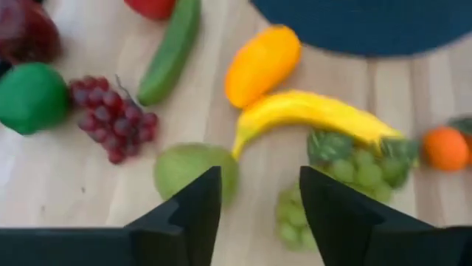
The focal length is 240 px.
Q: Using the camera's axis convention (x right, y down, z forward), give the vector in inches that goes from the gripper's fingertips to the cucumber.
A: (-4.0, -3.2, 6.7)
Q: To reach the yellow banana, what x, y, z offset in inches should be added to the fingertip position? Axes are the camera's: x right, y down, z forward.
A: (1.9, -1.9, 5.7)
